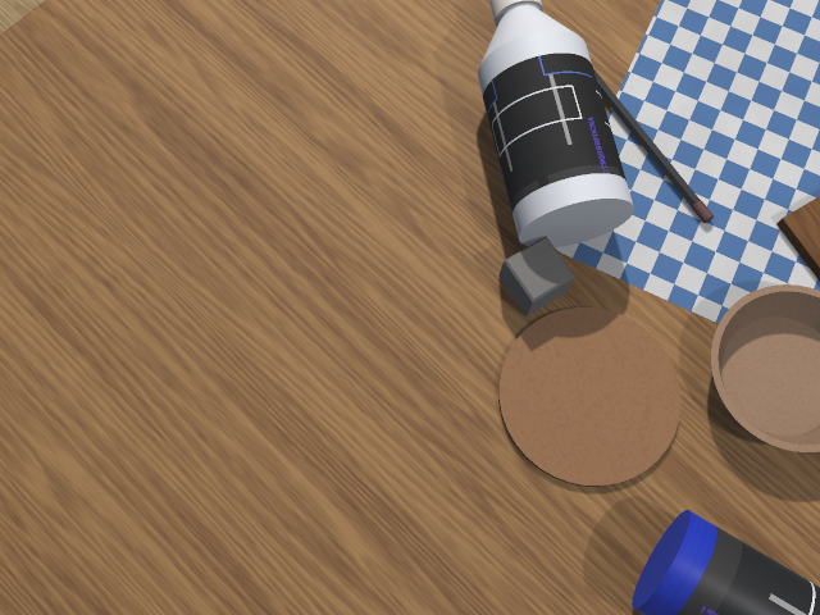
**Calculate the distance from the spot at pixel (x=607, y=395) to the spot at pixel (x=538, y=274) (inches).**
~3.1 inches

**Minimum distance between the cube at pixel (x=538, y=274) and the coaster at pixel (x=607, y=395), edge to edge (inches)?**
~0.2 inches

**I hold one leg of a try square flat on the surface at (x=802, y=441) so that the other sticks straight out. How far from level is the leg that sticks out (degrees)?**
~26°

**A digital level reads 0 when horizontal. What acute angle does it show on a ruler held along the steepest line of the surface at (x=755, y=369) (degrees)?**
~0°

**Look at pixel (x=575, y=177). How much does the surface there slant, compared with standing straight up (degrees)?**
~85°

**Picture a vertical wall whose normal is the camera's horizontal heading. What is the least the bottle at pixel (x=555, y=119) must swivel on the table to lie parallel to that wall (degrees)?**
~78°

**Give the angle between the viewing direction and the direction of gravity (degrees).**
~18°

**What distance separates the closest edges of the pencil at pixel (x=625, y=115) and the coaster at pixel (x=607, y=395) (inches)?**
~3.0 inches

